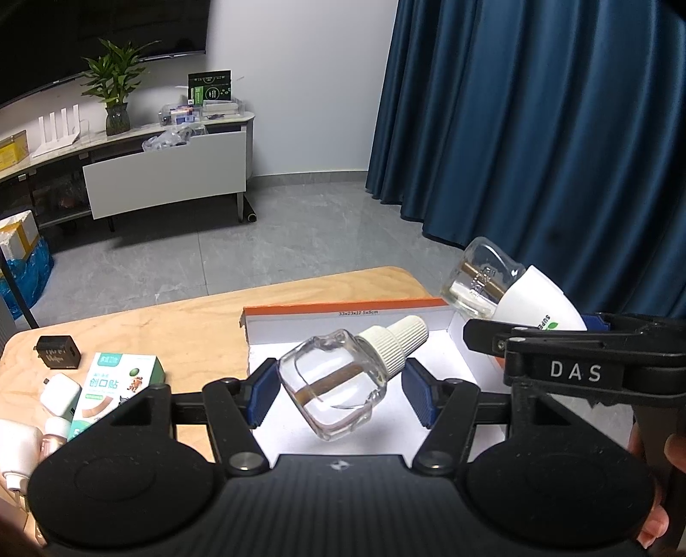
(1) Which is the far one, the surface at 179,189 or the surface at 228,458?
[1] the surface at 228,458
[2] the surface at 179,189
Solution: 2
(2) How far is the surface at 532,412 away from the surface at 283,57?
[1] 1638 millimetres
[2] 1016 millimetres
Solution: 1
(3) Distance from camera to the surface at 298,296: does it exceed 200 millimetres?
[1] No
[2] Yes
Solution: 2
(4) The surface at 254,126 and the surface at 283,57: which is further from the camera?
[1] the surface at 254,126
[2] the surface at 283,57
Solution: 1
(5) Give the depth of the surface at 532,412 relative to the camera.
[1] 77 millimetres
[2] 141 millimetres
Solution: 1
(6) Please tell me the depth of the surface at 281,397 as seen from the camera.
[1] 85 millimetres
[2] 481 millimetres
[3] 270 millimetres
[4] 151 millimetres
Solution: 3
